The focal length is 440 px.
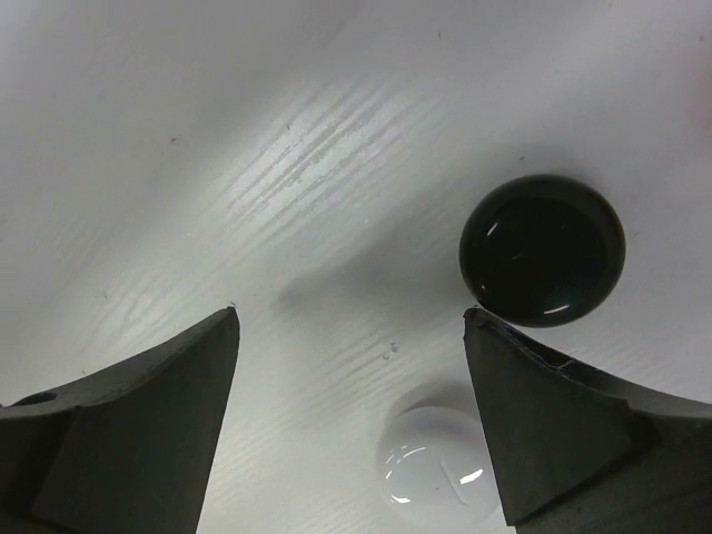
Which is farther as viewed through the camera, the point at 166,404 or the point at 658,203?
the point at 658,203

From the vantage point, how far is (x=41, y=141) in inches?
7.00

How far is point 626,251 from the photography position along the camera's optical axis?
0.142 meters

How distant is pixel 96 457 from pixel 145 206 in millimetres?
129

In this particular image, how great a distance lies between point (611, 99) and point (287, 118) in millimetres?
105

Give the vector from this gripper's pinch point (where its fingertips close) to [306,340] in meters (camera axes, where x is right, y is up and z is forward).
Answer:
(-0.018, -0.012, 0.026)

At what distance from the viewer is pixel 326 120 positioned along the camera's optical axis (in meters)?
0.152

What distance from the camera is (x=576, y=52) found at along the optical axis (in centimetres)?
13.1

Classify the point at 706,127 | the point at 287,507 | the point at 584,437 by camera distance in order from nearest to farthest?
the point at 584,437
the point at 706,127
the point at 287,507

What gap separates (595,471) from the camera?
0.227 feet

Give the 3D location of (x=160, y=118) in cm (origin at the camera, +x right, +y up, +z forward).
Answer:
(-7.4, 5.7, 16.4)

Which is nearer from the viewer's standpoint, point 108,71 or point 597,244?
point 597,244

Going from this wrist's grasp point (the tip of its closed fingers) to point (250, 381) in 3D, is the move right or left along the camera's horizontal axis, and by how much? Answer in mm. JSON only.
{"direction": "left", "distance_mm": 43}

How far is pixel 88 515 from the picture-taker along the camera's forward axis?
0.070m

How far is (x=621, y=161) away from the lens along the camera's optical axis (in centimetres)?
13.6

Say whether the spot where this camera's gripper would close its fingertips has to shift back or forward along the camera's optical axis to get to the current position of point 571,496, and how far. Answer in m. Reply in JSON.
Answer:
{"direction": "back", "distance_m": 0.072}

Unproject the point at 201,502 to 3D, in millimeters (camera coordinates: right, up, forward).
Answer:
(-41, -62, 114)

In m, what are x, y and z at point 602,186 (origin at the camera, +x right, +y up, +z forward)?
(0.079, 0.026, 0.139)

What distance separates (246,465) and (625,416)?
17.8 centimetres

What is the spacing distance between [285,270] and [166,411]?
0.275 feet

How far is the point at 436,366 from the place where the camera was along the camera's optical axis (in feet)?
0.547

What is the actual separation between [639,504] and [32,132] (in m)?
0.228

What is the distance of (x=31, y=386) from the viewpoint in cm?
21.6

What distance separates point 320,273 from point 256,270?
0.087ft

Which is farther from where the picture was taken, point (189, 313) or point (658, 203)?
point (189, 313)

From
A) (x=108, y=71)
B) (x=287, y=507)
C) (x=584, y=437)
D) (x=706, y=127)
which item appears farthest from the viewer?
(x=287, y=507)

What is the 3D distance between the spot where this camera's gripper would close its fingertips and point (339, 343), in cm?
2.7
